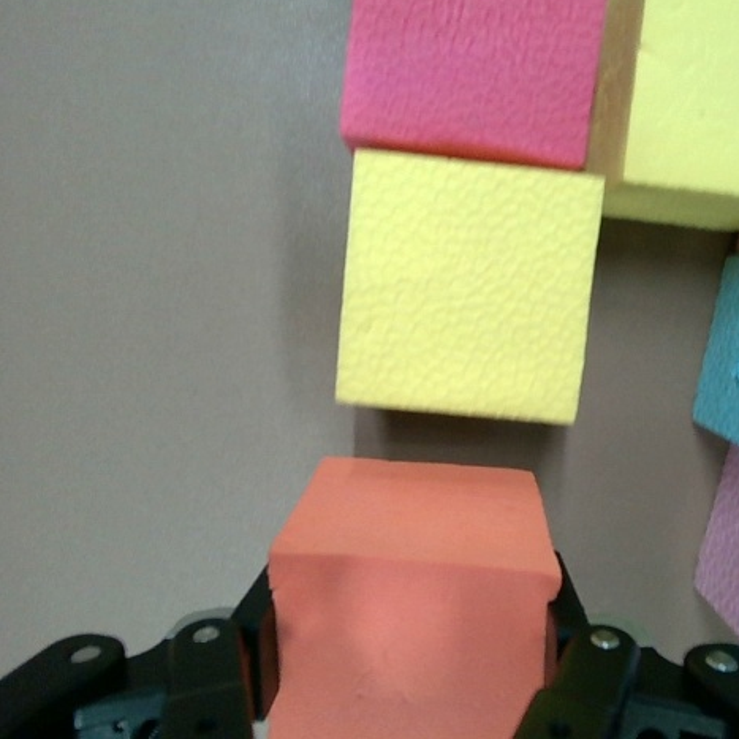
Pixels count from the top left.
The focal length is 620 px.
- Edge to edge, how wide is the yellow block @ (469, 279)? No need to be exact. Write numbers in words.
- two inches
- Can you tell me which is farther away, the pink block @ (464, 67) or the orange block @ (415, 579)?
- the pink block
- I want to know how far the yellow block @ (469, 279) is from the camera. No need to be exact. Write numbers in words.
- six inches
